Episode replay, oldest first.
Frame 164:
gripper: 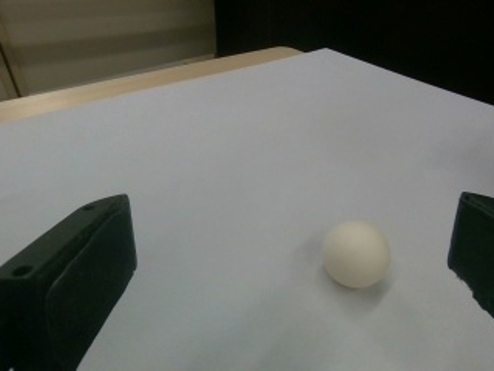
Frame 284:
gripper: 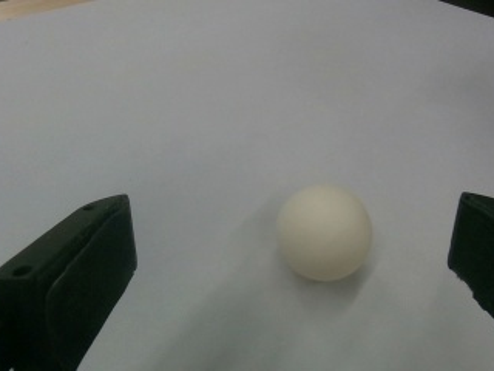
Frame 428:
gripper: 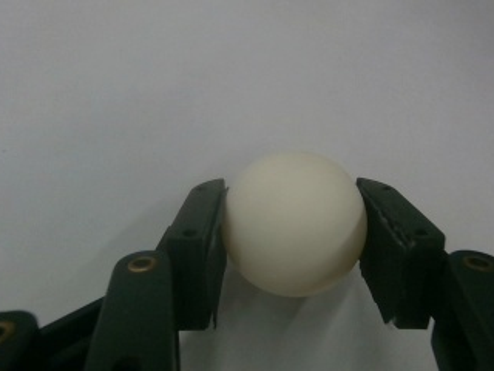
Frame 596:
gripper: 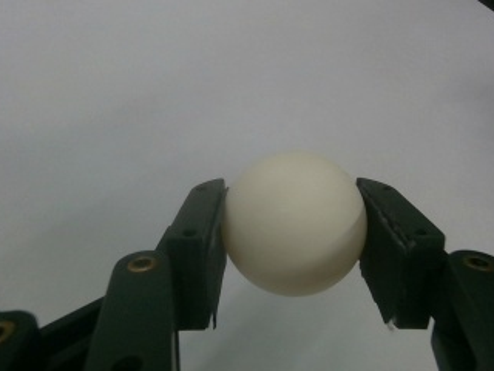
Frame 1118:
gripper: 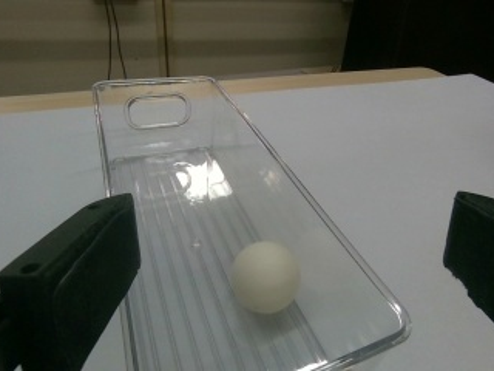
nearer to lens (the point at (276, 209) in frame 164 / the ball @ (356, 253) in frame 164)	The ball @ (356, 253) in frame 164
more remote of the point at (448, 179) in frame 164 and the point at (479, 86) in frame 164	The point at (479, 86) in frame 164
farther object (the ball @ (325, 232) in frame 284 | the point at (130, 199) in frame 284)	The point at (130, 199) in frame 284
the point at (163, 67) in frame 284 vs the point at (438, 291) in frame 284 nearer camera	The point at (438, 291) in frame 284
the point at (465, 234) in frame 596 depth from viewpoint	214 millimetres
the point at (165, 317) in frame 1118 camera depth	193 millimetres
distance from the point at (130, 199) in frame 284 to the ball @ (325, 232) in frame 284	98 millimetres
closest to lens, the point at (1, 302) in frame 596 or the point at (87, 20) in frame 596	The point at (1, 302) in frame 596
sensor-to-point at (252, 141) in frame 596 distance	213 millimetres
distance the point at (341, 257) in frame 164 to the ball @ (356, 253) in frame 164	8 millimetres
